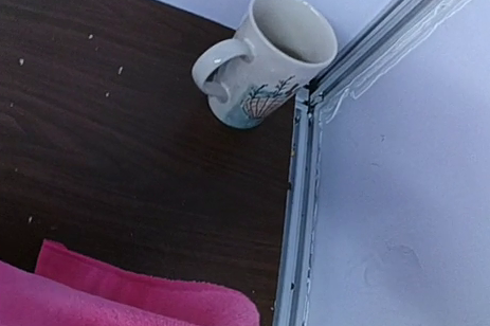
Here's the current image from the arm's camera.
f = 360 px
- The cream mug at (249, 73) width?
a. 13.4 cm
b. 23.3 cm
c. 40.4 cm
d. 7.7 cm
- d
